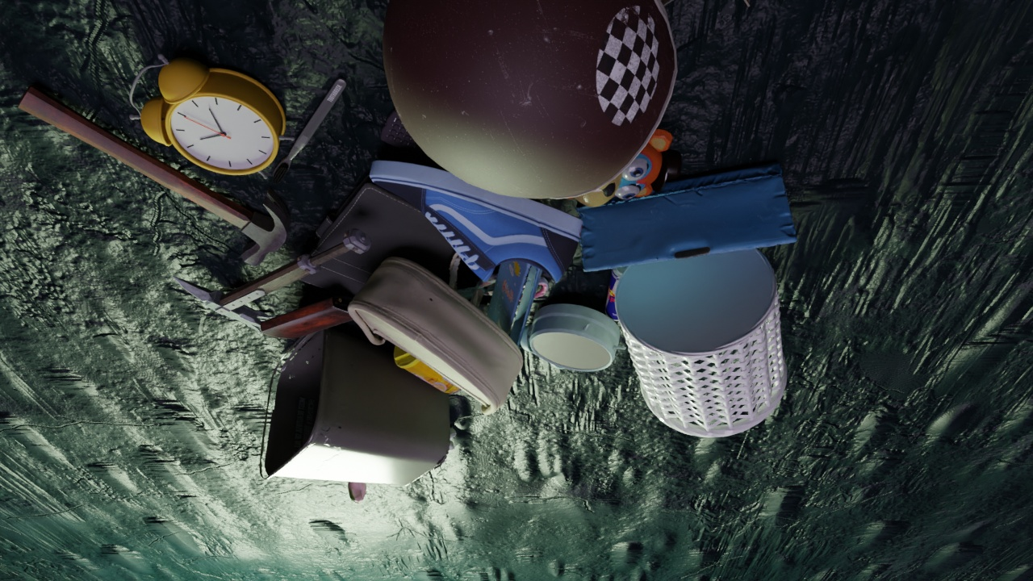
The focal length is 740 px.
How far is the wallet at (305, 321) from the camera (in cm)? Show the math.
Opposite edges: (260, 330), (349, 302)
Physical size across the view ≈ 12.3 cm
Size in pixels = √((349 − 260)² + (330 − 302)²) = 93 px
Distance = focal length × physical size / size in pixels = 740 × 12.3 / 93 = 97.9 cm
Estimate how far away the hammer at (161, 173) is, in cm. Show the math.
Opposite edges: (34, 87), (274, 252)
Physical size across the view ≈ 32.7 cm
Size in pixels = √((274 − 34)² + (252 − 87)²) = 291 px
Distance = focal length × physical size / size in pixels = 740 × 32.7 / 291 = 83.2 cm
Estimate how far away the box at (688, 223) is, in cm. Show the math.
Opposite edges: (580, 237), (788, 202)
Physical size across the view ≈ 23.8 cm
Size in pixels = √((788 − 580)² + (237 − 202)²) = 211 px
Distance = focal length × physical size / size in pixels = 740 × 23.8 / 211 = 83.5 cm
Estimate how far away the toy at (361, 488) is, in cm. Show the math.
Opposite edges: (349, 497), (454, 442)
Physical size across the view ≈ 20.5 cm
Size in pixels = √((454 − 349)² + (497 − 442)²) = 119 px
Distance = focal length × physical size / size in pixels = 740 × 20.5 / 119 = 127.5 cm
